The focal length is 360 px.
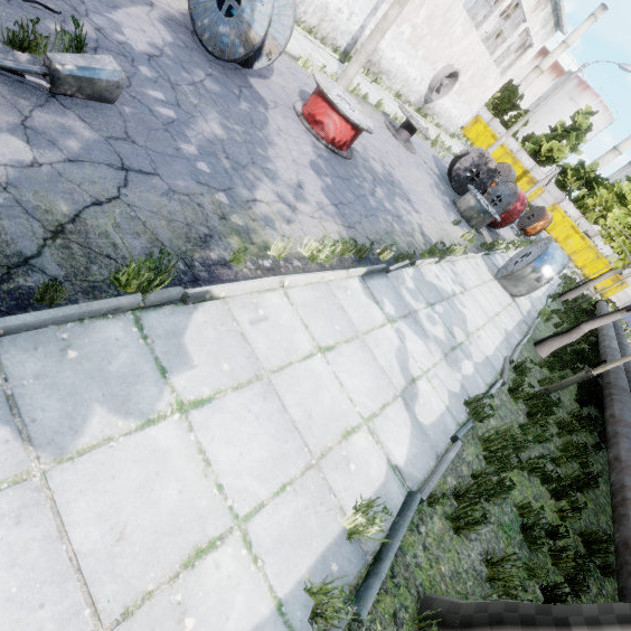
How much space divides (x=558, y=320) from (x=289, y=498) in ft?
56.9

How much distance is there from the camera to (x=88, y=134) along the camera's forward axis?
4057 millimetres

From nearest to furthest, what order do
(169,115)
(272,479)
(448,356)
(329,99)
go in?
(272,479) → (169,115) → (448,356) → (329,99)

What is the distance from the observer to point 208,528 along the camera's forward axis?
257 cm

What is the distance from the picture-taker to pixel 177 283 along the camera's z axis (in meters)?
3.68

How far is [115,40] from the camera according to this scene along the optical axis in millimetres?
5566

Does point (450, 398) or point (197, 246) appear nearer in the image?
point (197, 246)

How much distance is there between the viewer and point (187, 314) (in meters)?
3.54

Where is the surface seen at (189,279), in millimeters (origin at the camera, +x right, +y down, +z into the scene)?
(-1353, -386, 3816)

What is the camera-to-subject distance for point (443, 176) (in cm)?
1844

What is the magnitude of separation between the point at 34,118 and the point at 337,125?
22.6 feet

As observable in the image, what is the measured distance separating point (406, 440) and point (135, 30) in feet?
26.0

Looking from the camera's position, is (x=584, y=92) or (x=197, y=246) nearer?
(x=197, y=246)

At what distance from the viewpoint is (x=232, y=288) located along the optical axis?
3.95m

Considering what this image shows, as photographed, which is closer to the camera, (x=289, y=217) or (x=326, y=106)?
(x=289, y=217)

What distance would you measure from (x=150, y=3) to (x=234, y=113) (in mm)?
3016

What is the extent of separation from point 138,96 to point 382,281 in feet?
15.8

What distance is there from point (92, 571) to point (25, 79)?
192 inches

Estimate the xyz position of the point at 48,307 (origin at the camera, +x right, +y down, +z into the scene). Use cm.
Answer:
(-208, -6, 274)

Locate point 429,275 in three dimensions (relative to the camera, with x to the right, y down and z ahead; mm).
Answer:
(2725, -948, 8691)

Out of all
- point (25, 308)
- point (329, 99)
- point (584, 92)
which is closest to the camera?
point (25, 308)

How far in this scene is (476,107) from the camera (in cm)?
3109

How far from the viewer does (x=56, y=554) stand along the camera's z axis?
202 cm
